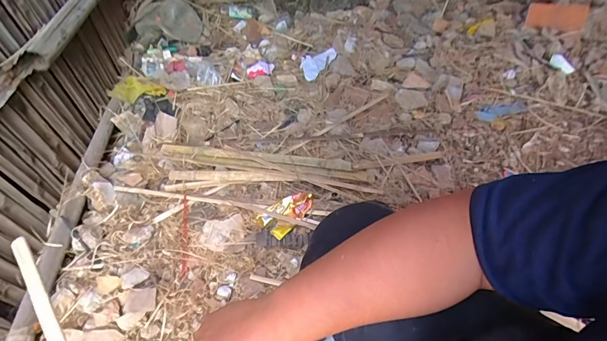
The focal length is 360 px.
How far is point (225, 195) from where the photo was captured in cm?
96.7

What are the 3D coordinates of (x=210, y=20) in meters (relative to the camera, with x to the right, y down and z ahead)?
(-0.406, -0.656, 1.556)

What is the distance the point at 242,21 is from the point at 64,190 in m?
1.022

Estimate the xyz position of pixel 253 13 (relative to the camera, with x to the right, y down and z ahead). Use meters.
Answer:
(-0.223, -0.698, 1.574)

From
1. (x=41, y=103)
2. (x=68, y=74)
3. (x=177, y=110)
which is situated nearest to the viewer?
(x=41, y=103)

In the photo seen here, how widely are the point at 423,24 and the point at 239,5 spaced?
79.6 cm

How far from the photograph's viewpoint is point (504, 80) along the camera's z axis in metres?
1.210

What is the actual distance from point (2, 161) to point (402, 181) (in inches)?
37.04

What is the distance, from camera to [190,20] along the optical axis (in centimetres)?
154.6

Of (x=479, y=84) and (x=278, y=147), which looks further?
(x=479, y=84)

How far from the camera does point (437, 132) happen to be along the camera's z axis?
1073mm

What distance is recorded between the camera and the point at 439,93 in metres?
1.174

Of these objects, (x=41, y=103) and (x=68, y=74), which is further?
(x=68, y=74)

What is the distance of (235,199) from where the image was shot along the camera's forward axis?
3.099 ft

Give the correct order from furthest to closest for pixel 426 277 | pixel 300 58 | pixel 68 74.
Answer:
pixel 300 58 > pixel 68 74 > pixel 426 277

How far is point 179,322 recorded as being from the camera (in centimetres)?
76.9

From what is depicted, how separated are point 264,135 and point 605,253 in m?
0.899

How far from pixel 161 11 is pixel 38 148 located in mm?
863

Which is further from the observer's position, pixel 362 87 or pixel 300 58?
pixel 300 58

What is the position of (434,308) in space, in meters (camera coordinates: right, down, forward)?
(0.127, 0.134, 0.344)

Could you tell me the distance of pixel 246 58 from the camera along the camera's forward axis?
4.456 feet

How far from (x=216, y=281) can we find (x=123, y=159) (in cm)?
51.9

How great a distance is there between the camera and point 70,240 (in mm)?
836
